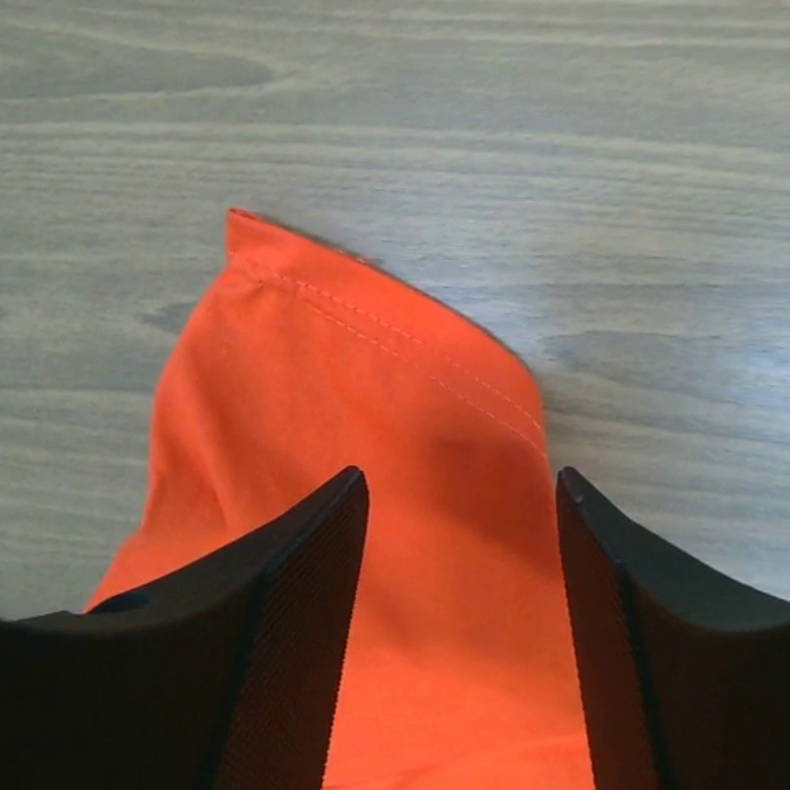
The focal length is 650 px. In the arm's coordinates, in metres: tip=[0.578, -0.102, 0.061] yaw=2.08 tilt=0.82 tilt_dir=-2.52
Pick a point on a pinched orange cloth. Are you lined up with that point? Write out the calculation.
Pinched orange cloth: pixel (313, 366)
Going straight down, the gripper lands at: (478, 453)
Error right in the image ≈ -0.047 m
Error up in the image ≈ 0.025 m
Image right, in the arm's axes = (cos(yaw), sin(yaw)) = (cos(2.08), sin(2.08)) = (-0.487, 0.873)
Image up, in the arm's axes = (-sin(yaw), cos(yaw)) = (-0.873, -0.487)
Move = error right * image right + error up * image up = -0.047 * (-0.487, 0.873) + 0.025 * (-0.873, -0.487) = (0.001, -0.053) m
Target = tip + move = (0.578, -0.102) + (0.001, -0.053) = (0.579, -0.155) m
Distance to move = sqrt(0.001^2 + (-0.053)^2) = 0.053 m
Lined up (within 0.02 m)? 0.053 >= 0.02, so no
